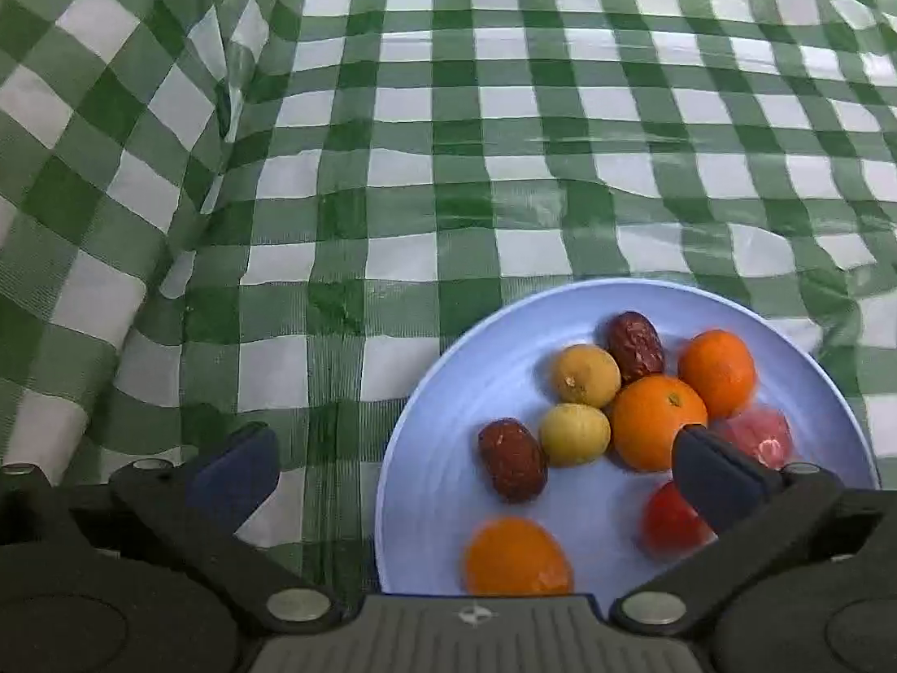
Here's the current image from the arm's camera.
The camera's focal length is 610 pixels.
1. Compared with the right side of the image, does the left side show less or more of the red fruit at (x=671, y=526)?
less
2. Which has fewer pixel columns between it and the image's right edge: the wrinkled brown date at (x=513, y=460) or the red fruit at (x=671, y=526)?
the red fruit
